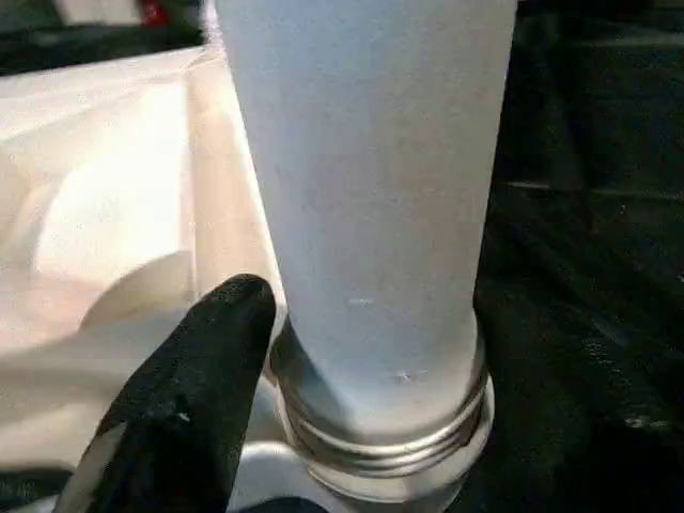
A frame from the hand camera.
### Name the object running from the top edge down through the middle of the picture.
A pale grey tube or leg

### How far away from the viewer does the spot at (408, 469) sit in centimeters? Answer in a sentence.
The spot at (408, 469) appears at a camera distance of 8.2cm.

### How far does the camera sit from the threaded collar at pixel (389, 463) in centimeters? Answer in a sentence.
The threaded collar at pixel (389, 463) is at a depth of 8.1cm.

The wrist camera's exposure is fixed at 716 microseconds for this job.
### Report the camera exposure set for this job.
The exposure is set to 716 microseconds.

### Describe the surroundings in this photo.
It's a cluttered spot with pale, box-like surfaces on the left and a dark, shadowy area on the right.

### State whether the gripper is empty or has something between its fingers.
Something between its fingers

